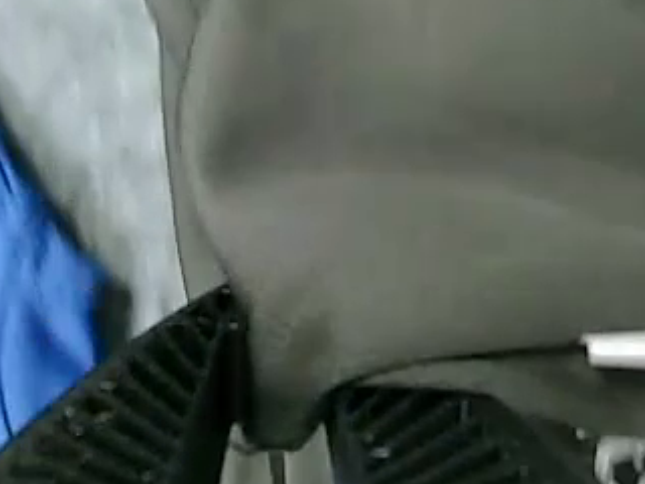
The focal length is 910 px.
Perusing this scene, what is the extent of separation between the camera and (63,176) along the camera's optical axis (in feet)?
0.63

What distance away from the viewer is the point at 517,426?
10.0cm

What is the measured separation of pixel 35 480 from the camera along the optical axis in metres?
0.09

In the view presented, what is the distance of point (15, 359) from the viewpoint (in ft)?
0.56

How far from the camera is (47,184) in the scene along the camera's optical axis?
0.631 ft

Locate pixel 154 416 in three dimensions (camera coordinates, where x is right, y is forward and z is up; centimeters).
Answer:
(-1.8, 10.1, -1.9)

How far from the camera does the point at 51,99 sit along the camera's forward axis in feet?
0.62

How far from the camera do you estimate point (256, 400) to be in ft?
0.40

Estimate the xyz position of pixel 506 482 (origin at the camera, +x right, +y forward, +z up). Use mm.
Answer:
(18, 92, -23)

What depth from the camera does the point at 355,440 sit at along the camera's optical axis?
99 millimetres

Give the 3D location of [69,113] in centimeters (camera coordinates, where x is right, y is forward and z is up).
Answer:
(-5.3, 19.1, 2.7)

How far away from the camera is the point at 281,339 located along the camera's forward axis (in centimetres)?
11.9

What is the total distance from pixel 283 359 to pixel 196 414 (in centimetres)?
1.8
